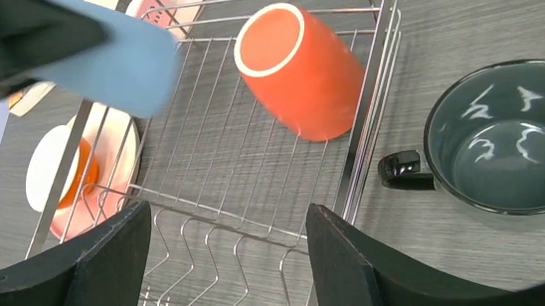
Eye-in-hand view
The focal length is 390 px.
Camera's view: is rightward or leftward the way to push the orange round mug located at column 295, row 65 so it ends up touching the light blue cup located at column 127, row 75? leftward
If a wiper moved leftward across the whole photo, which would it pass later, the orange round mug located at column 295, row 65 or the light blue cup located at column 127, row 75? the light blue cup
